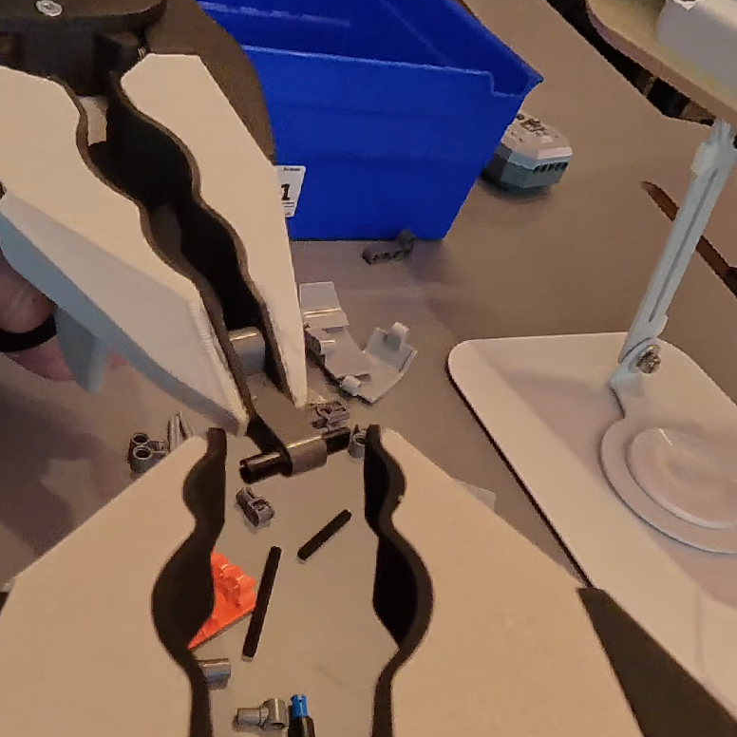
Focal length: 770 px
1. depth of the white stand near x=697, y=516
Give it in m. Just the number.
0.354
2. Need the camera-distance difference: the blue bin near x=351, y=62 minus the spot at pixel x=364, y=678. Give it in m. Just the number.
0.139
3. Measure the straight-line distance from the blue bin near x=351, y=62 to the white stand near x=697, y=516. Give it in m. Just the number.
0.261
4. Who's closer to the camera, the spot at pixel x=203, y=111 or the spot at pixel x=148, y=335?
spot at pixel x=148, y=335
